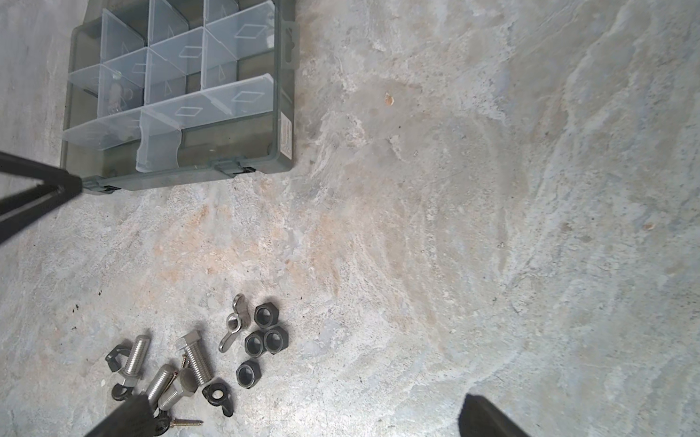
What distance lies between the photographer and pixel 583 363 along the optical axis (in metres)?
0.237

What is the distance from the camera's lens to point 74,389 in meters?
0.353

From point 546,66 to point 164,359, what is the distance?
0.442 m

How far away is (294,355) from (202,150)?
0.232 metres

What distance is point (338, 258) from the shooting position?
0.290 meters

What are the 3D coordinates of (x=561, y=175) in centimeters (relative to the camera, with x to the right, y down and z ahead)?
(15.0, -2.8, 25.7)

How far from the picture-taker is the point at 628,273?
0.239 metres

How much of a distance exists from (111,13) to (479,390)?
1.704 feet

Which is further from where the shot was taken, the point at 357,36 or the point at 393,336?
the point at 357,36

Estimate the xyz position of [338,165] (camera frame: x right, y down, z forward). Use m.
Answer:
(-0.014, -0.046, 0.302)

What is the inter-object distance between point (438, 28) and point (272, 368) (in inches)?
12.81

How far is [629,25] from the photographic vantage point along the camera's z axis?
26.1 cm

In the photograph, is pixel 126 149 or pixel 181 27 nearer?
pixel 181 27

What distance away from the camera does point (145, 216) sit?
14.05 inches

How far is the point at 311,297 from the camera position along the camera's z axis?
291 millimetres

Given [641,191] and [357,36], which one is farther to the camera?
[357,36]

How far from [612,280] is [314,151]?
0.244 meters

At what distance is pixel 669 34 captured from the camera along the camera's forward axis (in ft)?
0.835

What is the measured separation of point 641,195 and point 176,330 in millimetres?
418

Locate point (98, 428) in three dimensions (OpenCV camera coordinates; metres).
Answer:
(-0.060, 0.047, 0.065)

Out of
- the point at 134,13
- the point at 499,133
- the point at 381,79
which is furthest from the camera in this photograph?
the point at 134,13

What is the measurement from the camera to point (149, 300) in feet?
1.114

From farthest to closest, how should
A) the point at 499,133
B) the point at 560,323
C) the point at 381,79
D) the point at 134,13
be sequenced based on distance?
the point at 134,13 → the point at 381,79 → the point at 499,133 → the point at 560,323
